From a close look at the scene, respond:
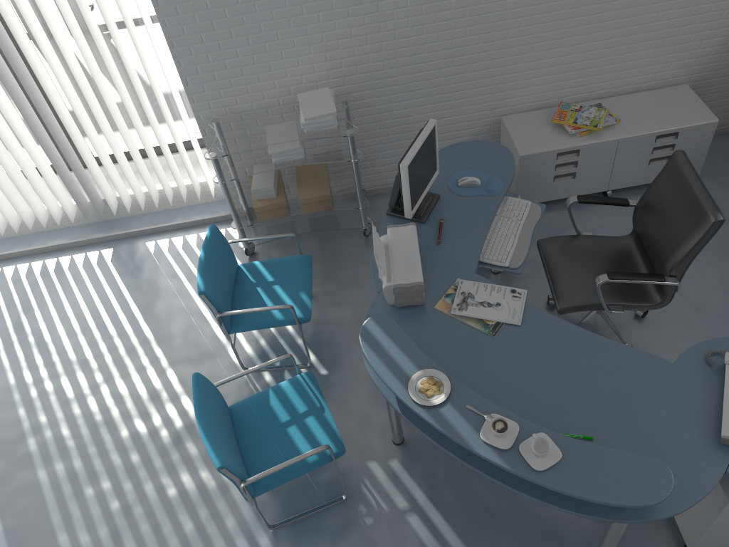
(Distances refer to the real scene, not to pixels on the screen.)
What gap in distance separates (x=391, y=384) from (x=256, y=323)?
1160 mm

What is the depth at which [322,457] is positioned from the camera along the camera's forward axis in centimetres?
277

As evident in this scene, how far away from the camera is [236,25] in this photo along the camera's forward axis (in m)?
3.51

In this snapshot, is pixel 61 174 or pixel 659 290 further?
pixel 61 174

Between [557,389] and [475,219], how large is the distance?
101 cm

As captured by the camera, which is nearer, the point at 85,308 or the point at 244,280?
the point at 244,280

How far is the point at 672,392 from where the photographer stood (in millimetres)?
2386

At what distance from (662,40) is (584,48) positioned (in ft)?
1.64

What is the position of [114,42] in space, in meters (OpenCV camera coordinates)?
(-1.39, -1.29, 3.53)

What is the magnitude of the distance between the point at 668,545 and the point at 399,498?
3.90 ft

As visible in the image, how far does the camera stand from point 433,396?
2.33 metres

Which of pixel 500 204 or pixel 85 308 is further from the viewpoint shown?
pixel 85 308

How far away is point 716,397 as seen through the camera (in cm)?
235

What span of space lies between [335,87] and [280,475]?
91.1 inches

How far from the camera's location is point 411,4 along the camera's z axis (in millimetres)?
3544

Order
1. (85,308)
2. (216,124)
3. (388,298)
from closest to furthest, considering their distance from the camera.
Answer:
(388,298) < (216,124) < (85,308)

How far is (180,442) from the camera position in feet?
11.0

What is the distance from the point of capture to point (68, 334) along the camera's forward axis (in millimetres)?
3954

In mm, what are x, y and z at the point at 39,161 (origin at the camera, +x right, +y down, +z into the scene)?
(-2107, -727, 4093)

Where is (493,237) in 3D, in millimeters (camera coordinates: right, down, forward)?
(628, -176, 3088)

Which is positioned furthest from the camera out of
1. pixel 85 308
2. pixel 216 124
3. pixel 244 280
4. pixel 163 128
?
pixel 163 128

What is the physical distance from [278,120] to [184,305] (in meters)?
1.30

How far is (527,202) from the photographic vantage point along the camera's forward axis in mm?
3232
